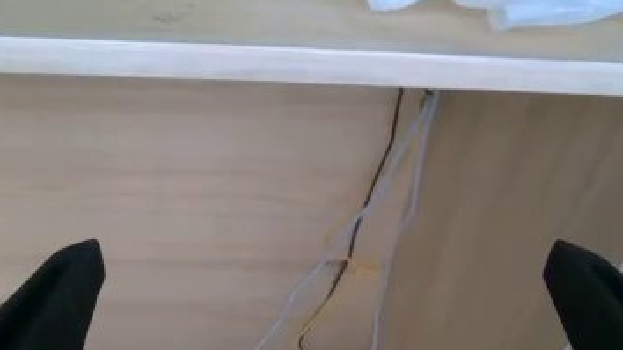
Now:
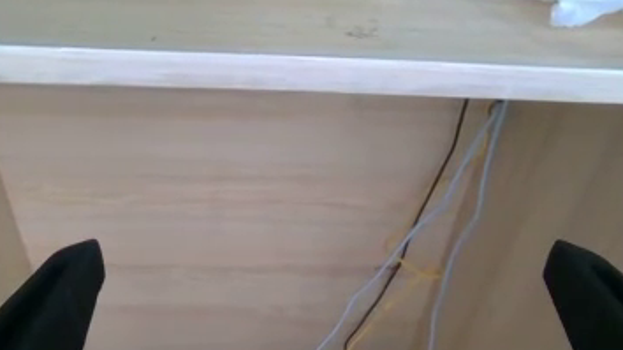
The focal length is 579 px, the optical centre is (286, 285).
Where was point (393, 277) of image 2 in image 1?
[342, 273]
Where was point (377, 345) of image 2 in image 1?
[332, 341]
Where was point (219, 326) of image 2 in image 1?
[171, 320]
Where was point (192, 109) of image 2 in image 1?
[125, 103]
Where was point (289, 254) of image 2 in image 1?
[235, 248]
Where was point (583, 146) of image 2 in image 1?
[497, 139]
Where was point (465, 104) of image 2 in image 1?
[400, 95]
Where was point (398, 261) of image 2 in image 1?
[344, 257]
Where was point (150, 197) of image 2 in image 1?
[90, 191]
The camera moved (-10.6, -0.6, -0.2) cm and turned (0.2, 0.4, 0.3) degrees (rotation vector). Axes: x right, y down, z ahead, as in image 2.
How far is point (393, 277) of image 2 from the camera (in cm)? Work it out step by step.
In image 1: (342, 273)
Lens distortion: small
Without the rotation = (342, 273) rotated by (-0.2, -0.4, -0.3) degrees = (338, 275)
Parallax in x = 338 - 393 = -55 px
Pixels from centre = 338 - 286 = 52 px
Depth = (focal length · move right - pixels from centre · move ahead) / parallax = (579 · (-10.6) - 52 · (-0.2)) / (-55) = (-6137.4 - (-10.4)) / (-55) = -6127 / (-55) = 111.4 cm
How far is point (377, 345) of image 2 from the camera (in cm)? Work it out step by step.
In image 1: (332, 341)
Lens distortion: small
Without the rotation = (332, 341) rotated by (-0.2, -0.4, -0.3) degrees = (328, 343)
Parallax in x = 328 - 377 = -49 px
Pixels from centre = 328 - 286 = 42 px
Depth = (focal length · move right - pixels from centre · move ahead) / parallax = (579 · (-10.6) - 42 · (-0.2)) / (-49) = (-6137.4 - (-8.4)) / (-49) = -6129 / (-49) = 125.1 cm
